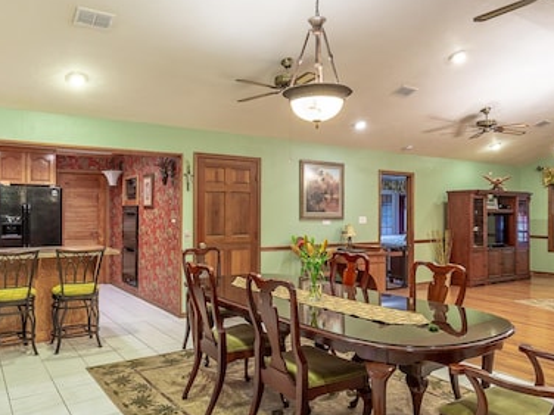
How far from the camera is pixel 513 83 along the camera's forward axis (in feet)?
19.5

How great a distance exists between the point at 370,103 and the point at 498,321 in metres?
3.63

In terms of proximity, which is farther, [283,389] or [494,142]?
[494,142]

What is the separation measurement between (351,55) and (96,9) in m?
2.37

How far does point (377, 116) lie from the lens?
621cm

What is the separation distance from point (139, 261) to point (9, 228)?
186 cm

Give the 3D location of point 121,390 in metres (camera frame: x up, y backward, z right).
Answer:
(-1.38, -3.36, -1.18)

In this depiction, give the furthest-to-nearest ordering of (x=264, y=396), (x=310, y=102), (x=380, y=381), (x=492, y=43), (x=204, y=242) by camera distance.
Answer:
(x=204, y=242) > (x=492, y=43) > (x=264, y=396) > (x=310, y=102) > (x=380, y=381)

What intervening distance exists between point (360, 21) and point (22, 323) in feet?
14.0

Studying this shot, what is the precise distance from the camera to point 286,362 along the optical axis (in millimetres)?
2592

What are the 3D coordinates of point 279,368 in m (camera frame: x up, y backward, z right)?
(-0.91, -2.57, 0.01)

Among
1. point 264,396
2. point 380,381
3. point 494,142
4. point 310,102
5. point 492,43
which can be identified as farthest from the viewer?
point 494,142

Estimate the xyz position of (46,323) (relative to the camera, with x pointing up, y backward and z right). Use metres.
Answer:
(-1.19, -4.56, -2.38)

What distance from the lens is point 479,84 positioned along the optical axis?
5764 millimetres

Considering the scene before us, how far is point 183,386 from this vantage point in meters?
3.49

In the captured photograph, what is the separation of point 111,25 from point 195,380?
289cm

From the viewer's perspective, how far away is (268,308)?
246 cm

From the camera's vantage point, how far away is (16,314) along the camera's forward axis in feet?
13.9

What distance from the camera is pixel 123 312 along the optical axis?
589cm

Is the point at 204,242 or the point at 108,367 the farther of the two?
the point at 204,242

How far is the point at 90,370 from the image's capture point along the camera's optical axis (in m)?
3.78

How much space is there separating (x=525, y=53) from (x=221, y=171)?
3755 mm

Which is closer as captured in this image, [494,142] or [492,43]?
[492,43]
